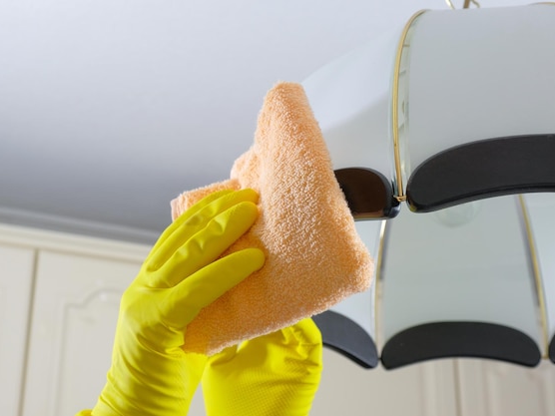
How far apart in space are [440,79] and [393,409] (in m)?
1.59

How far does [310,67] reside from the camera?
141 cm

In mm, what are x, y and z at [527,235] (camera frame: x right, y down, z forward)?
(310, 35, 925)

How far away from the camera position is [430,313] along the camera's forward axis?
941mm

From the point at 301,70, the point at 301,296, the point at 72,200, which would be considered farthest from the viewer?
the point at 72,200

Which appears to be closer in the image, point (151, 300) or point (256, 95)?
point (151, 300)

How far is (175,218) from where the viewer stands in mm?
754

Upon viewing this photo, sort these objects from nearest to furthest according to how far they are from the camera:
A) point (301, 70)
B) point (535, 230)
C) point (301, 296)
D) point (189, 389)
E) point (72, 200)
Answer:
point (301, 296)
point (189, 389)
point (535, 230)
point (301, 70)
point (72, 200)

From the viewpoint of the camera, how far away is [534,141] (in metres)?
0.52

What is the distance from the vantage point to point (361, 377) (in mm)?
1990

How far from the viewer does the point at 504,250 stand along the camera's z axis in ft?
3.09

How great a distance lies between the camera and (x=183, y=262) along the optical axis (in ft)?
2.03

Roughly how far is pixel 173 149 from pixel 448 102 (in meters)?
1.22

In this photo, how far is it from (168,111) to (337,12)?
1.52ft

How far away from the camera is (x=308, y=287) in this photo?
1.76ft

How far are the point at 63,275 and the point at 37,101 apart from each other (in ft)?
1.41

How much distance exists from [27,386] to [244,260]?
1198 mm

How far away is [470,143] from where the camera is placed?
1.74 feet

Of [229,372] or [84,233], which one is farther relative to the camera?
[84,233]

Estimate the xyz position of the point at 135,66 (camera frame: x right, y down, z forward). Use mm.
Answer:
(-260, -259, 1365)

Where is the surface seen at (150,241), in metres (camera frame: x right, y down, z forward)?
(-0.39, 0.10, 2.26)

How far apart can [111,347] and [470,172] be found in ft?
4.40
